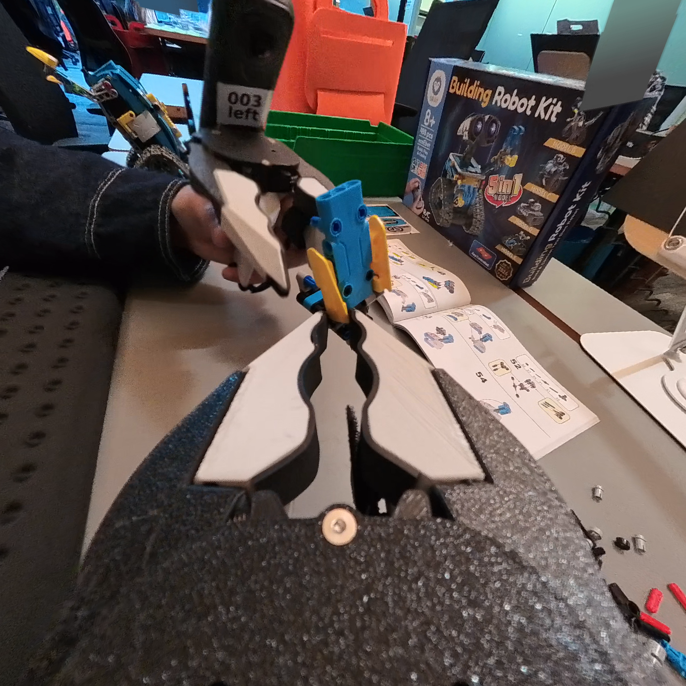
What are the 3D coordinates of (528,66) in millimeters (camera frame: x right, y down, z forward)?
(2202, -3289, 3421)

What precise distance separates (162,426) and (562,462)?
1.069 ft

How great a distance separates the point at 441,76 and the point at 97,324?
0.578m

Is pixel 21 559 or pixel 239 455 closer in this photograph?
pixel 239 455

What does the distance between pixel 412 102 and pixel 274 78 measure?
1.329 m

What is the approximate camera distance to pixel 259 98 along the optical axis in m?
0.209

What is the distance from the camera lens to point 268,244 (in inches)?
6.35

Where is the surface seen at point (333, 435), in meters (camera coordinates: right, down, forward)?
(-0.008, 0.074, 0.232)

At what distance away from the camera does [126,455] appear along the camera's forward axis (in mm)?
199

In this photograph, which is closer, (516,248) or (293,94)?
(516,248)

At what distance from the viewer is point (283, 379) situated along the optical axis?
91mm

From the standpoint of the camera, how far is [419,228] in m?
0.545

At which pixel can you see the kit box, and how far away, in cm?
[520,163], 37.0 cm

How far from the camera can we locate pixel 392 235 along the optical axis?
507 millimetres

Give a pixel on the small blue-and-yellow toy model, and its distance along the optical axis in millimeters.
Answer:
[347, 256], 133 millimeters

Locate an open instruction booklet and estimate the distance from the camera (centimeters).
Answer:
(482, 356), 31.2 centimeters

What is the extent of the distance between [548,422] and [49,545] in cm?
36.8

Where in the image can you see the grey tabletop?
[193, 356]

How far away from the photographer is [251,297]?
0.338 m

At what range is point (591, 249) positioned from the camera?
170.6 cm

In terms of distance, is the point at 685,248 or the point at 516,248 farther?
the point at 516,248
